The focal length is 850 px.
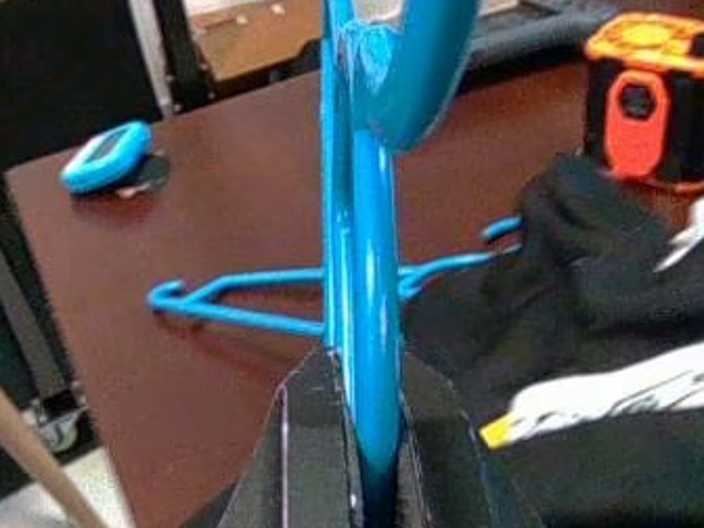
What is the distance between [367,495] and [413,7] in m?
0.048

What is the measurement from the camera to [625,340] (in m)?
0.279

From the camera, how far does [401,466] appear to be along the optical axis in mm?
83

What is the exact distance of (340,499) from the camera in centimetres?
7.5

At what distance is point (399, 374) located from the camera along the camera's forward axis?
3.45 inches

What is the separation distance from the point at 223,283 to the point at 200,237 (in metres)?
0.067

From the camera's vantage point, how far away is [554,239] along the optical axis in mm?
346

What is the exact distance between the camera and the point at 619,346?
0.913 feet

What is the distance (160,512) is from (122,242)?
9.14 inches

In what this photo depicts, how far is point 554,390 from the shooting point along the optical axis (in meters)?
0.266

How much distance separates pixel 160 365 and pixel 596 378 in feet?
0.813

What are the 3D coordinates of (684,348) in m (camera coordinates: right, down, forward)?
(0.100, 0.026, 0.263)

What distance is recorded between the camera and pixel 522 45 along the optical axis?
26.35 inches

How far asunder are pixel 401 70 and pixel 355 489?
0.037m

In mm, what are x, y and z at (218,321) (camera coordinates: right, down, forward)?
(-74, 31, 461)

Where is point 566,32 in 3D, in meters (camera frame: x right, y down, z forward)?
(0.167, -0.183, 0.677)

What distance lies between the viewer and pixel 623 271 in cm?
30.0

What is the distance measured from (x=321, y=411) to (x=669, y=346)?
0.210m
